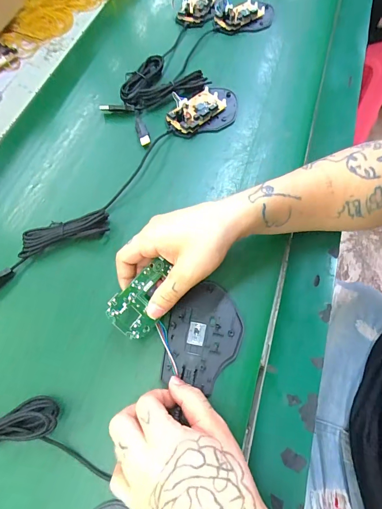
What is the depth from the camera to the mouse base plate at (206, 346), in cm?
30.6
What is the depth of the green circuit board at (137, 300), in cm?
29.7
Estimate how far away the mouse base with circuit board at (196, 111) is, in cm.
42.8
